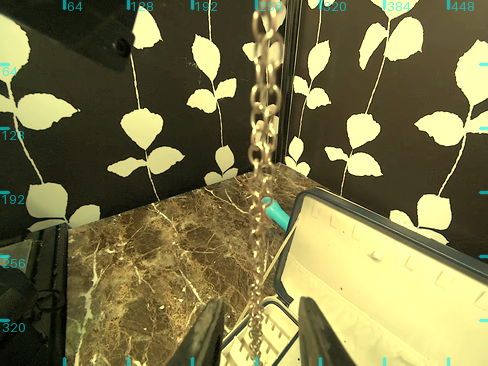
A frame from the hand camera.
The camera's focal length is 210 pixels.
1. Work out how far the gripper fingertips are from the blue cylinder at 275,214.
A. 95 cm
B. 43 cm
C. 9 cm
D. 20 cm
B
